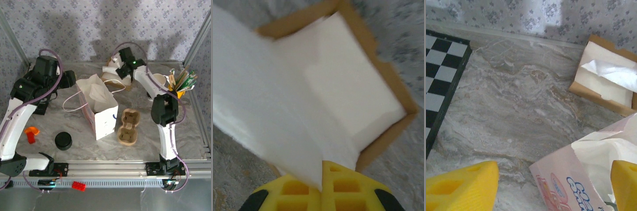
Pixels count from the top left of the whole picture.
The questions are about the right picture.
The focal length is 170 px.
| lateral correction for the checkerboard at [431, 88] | left |
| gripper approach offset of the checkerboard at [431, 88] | 12.3 in |
